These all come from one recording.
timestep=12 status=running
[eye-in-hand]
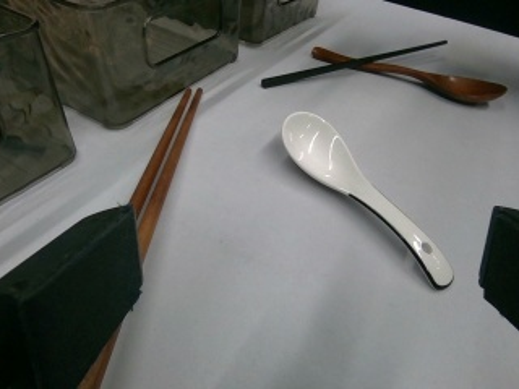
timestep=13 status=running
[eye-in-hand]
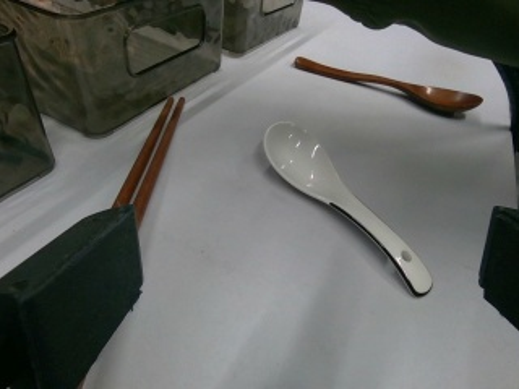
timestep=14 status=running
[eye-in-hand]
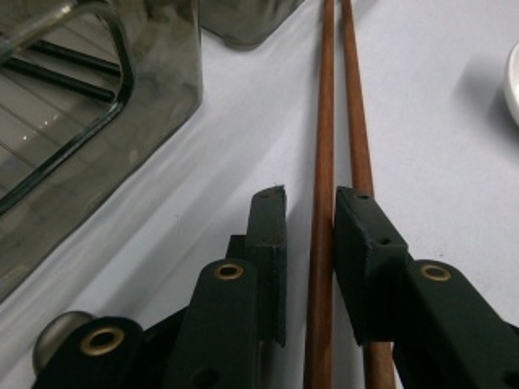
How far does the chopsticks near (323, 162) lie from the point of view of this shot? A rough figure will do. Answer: Around 12 cm.
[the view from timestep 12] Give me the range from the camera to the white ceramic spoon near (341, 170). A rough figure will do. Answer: Around 21 cm.
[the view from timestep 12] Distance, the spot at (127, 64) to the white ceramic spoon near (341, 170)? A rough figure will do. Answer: Around 15 cm.
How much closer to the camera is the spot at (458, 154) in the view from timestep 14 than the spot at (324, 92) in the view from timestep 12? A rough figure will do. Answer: 16 cm.
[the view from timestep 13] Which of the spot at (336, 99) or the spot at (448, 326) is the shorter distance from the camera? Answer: The spot at (448, 326).
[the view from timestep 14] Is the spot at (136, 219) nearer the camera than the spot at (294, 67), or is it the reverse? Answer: The spot at (136, 219).
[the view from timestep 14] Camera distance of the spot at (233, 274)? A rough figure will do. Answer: Around 7 cm.
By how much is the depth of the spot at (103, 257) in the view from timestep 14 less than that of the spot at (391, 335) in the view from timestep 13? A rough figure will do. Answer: 5 cm.
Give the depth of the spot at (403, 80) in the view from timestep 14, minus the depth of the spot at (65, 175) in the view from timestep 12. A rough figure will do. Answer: -5 cm.
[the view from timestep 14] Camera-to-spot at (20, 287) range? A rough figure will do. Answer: Around 10 cm.
